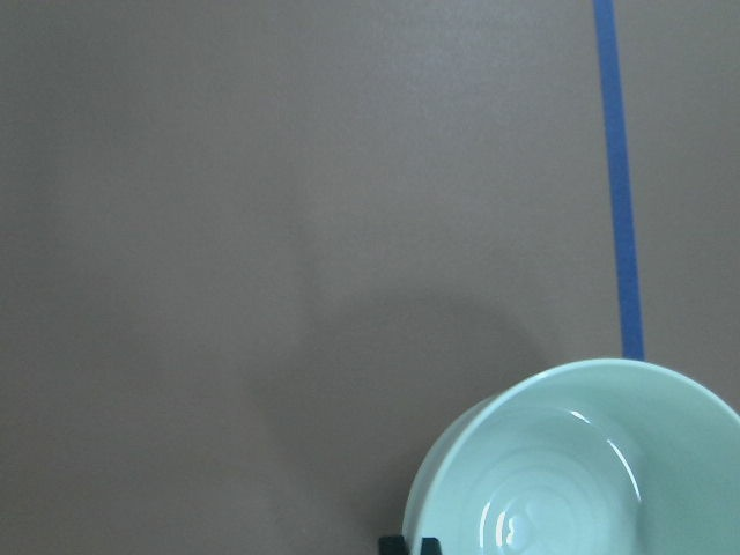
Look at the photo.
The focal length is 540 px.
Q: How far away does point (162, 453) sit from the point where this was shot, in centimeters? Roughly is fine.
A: 20 cm
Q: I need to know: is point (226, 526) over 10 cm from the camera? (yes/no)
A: yes
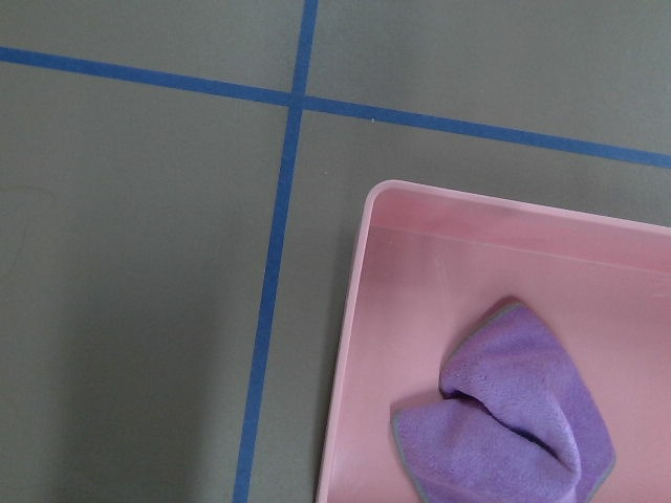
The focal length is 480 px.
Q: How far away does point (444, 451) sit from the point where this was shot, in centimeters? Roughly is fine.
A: 32 cm
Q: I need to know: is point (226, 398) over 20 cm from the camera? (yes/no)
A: yes
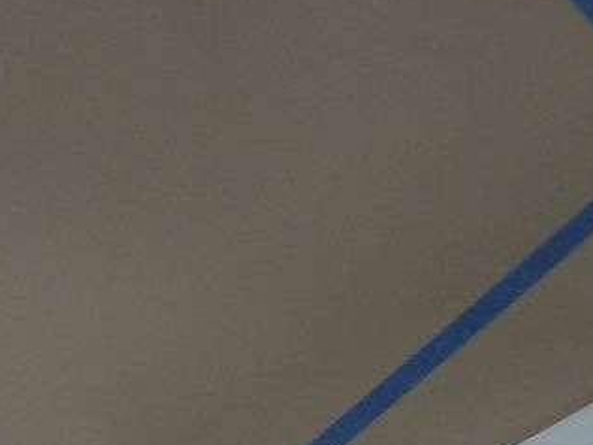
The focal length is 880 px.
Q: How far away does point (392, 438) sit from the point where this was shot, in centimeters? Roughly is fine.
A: 36 cm
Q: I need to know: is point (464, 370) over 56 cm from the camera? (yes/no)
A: no
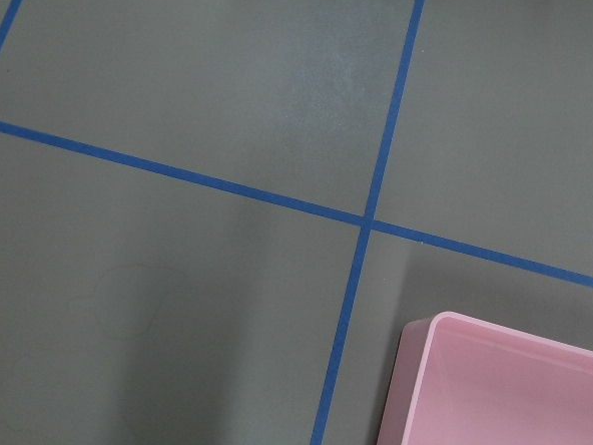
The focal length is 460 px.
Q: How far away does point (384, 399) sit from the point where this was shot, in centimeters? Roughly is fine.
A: 42 cm
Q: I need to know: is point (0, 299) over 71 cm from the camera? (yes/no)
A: no
